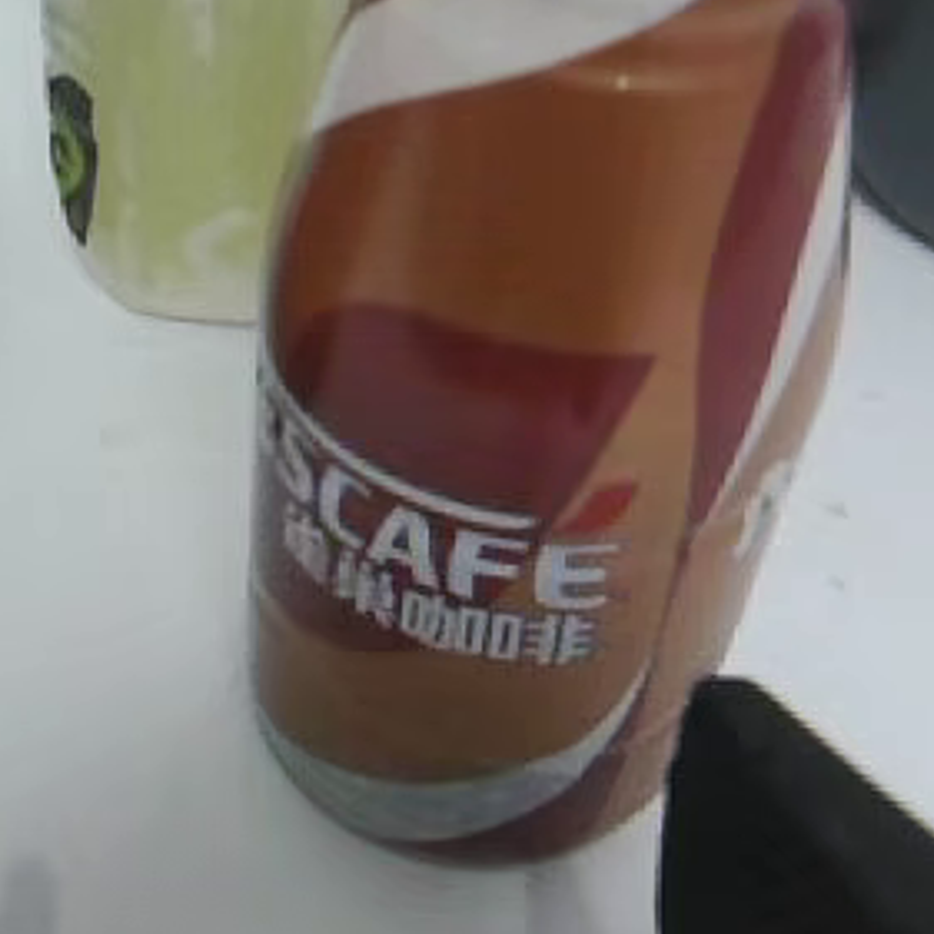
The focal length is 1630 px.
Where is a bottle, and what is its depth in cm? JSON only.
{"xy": [560, 277], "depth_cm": 12.8}
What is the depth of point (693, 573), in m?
0.155
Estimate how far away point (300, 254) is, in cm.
14.6
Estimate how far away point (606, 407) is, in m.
0.135
